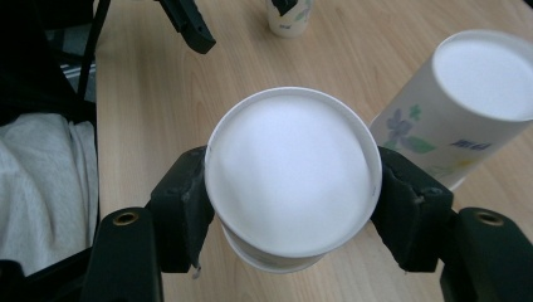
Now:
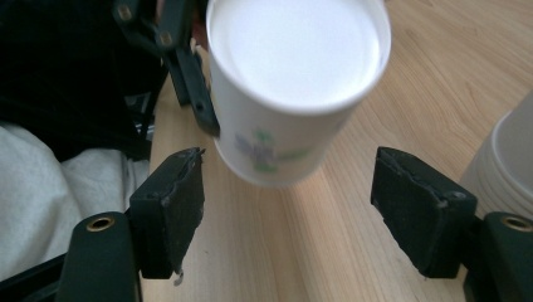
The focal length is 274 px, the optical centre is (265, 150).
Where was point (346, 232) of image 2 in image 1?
hidden
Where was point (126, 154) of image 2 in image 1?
[66, 117]
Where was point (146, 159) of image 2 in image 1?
[88, 121]
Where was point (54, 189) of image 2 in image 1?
[4, 166]
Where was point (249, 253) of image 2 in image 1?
hidden
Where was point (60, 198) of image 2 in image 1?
[12, 173]
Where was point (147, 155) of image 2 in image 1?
[89, 118]
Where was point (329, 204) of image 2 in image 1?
hidden
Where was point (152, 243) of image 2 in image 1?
on the gripper
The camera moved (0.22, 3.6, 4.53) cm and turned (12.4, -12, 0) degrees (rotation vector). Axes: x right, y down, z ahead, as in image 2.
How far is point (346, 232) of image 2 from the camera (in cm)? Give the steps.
Match in image 1: hidden, so can't triangulate
Estimated depth ≈ 21.7 cm
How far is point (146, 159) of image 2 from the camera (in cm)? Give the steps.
Match in image 1: (88, 121)
Lens distortion: small
Corrected for the turn = (88, 121) rotated by (-12.4, 12, 0) degrees = (161, 181)
Parallax in y = 181 - 159 = 22 px
Pixels from centre = 181 - 150 = 31 px
Depth = (focal length × move down - pixels from centre × move ahead) / parallax = (274 × 3.6 - 31 × 4.53) / 22 = (986.4 - 140.43) / 22 = 845.97 / 22 = 38.5 cm
